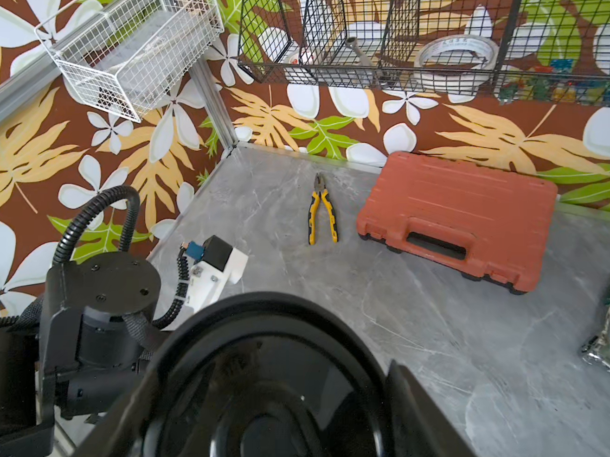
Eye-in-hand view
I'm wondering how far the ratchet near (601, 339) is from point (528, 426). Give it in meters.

It's about 0.143 m.

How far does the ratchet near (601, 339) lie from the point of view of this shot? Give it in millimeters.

That's 474 mm.

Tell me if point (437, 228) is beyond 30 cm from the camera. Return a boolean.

True

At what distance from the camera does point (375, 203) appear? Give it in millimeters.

Point (375, 203) sits about 604 mm away.

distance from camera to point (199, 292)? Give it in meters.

It's 0.302 m away.

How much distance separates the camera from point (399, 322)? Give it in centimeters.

Estimated at 54.1 cm.

